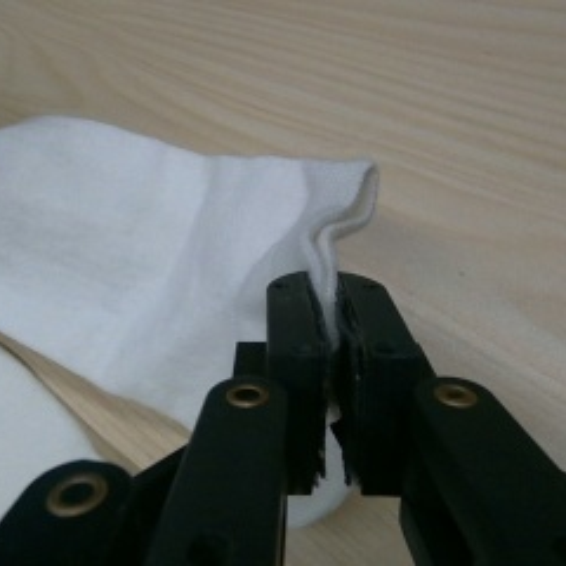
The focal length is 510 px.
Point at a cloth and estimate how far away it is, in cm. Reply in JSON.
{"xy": [114, 246], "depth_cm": 16.4}
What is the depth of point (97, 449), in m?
0.152
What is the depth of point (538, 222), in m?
0.157
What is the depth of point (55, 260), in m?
0.168
